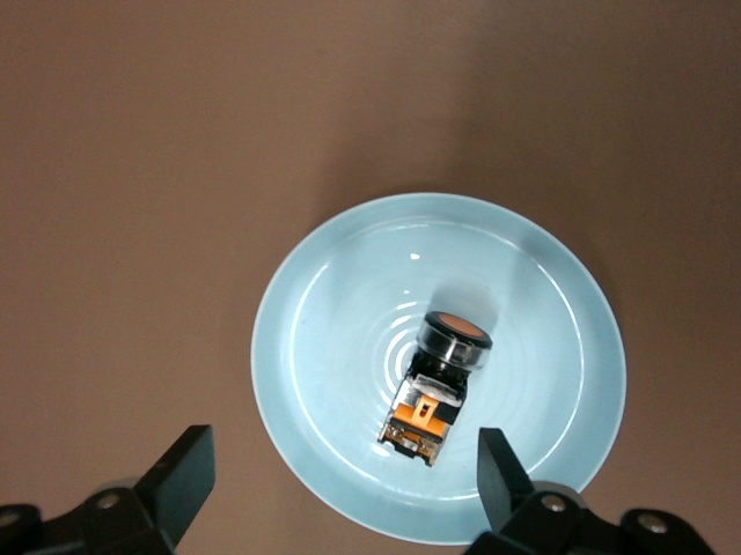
The switch is located 6.5cm from the end effector's fingertips.
In the wrist camera image, the vertical offset of the plate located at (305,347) from the gripper's pointing line is 1.9cm up.
With respect to the fingers, the plate is located on the left.
